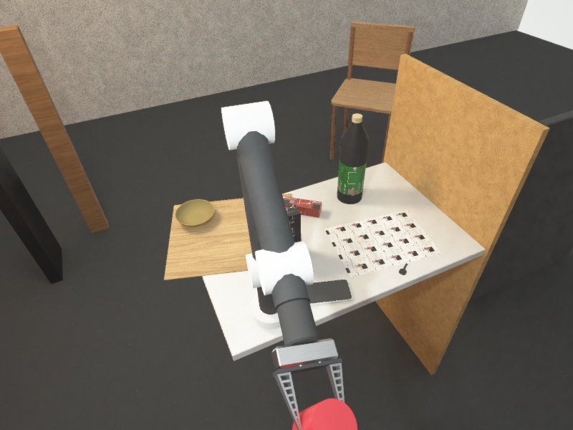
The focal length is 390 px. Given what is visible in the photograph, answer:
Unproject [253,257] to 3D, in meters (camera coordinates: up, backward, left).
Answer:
(-0.096, -0.889, 0.073)

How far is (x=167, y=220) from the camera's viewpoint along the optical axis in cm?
249.8

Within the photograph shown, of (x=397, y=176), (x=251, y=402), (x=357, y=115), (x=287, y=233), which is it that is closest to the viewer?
(x=287, y=233)

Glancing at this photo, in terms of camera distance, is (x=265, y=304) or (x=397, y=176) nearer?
(x=265, y=304)

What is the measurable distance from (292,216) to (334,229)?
24.6 cm

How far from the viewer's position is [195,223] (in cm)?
129.8

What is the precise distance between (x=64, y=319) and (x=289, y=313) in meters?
1.775

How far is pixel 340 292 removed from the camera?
3.529 ft

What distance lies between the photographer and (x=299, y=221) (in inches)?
42.94

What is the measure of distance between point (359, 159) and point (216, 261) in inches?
21.39

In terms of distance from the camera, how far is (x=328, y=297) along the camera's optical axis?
3.487 ft

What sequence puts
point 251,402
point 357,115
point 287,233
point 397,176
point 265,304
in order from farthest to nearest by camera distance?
point 251,402 → point 397,176 → point 357,115 → point 265,304 → point 287,233

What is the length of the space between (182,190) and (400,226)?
71.66 inches

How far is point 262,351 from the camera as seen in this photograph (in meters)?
1.811

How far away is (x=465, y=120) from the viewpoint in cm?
110.7

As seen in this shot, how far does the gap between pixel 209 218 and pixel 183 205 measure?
124 millimetres

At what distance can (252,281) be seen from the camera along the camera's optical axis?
0.881 metres

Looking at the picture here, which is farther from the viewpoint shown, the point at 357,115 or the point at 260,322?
the point at 357,115

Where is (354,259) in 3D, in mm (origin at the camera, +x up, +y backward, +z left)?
(-131, -1173, -203)

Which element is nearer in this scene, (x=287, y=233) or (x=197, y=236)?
(x=287, y=233)

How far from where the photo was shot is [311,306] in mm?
1054

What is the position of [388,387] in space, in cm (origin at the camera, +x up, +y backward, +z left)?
(-73.0, -167.1, -43.3)

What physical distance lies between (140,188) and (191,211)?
5.179ft
